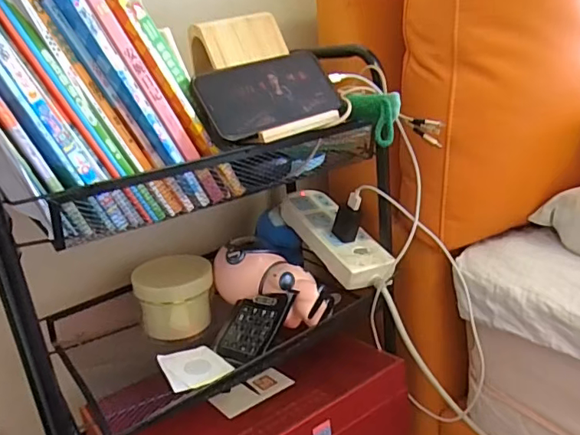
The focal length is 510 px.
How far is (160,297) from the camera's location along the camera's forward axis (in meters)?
0.625

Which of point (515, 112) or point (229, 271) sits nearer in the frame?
point (515, 112)

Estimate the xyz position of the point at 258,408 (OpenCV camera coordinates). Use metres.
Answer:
(-0.037, 0.227, 0.606)

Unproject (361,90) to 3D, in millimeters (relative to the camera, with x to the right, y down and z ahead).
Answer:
(79, -140, 564)

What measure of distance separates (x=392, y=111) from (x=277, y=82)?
11.8cm

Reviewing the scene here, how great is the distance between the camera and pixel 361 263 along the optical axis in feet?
2.001

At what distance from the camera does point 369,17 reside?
0.687m

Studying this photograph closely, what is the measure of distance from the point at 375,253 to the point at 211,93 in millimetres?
288

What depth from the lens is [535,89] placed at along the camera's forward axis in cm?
57.3

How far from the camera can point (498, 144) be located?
0.599 metres

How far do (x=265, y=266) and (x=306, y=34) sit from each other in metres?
0.337

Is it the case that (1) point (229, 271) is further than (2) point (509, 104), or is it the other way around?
(1) point (229, 271)

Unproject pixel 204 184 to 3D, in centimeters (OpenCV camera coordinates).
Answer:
(-8.1, -3.2, 48.5)

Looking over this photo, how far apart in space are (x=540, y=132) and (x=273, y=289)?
0.364 m

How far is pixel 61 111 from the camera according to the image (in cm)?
39.6

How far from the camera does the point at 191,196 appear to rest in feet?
1.586

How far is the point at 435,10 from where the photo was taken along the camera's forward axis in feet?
1.965

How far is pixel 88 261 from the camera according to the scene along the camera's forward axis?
0.880 m

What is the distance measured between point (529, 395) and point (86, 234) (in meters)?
0.537

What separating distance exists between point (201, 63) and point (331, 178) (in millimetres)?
314
